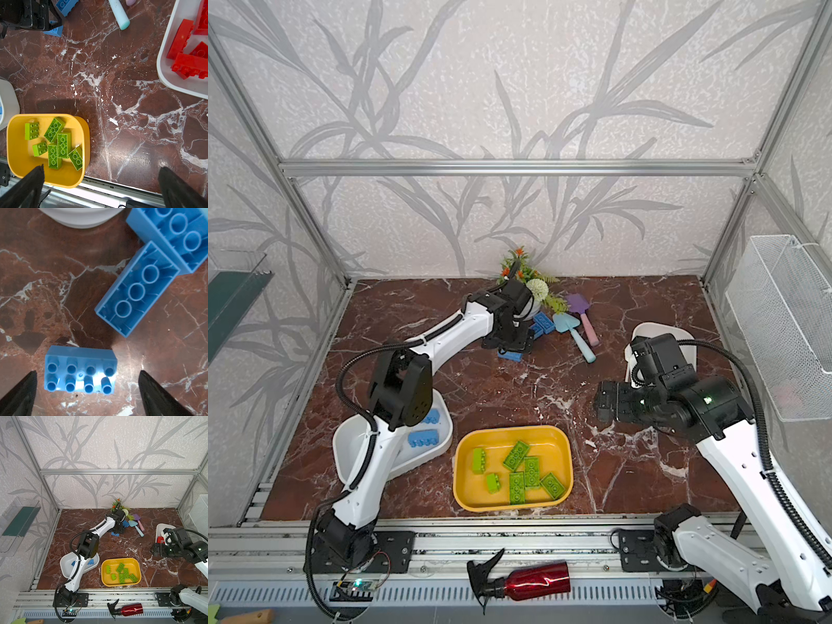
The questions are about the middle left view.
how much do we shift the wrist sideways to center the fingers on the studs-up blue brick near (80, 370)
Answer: 0.5 centimetres left
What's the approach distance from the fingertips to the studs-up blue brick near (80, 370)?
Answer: 0.8 centimetres
